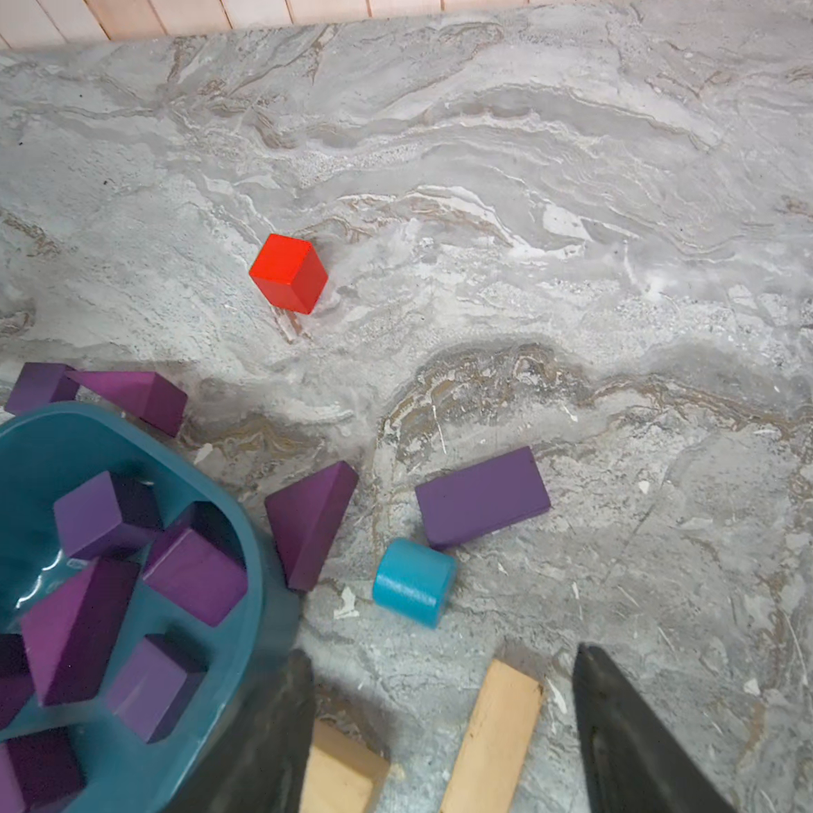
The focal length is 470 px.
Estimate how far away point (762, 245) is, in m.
0.273
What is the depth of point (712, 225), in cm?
28.2
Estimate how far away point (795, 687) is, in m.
0.193
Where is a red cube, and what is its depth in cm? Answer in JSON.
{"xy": [288, 275], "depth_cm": 27.1}
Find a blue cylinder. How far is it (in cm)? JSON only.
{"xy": [415, 582], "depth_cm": 20.0}
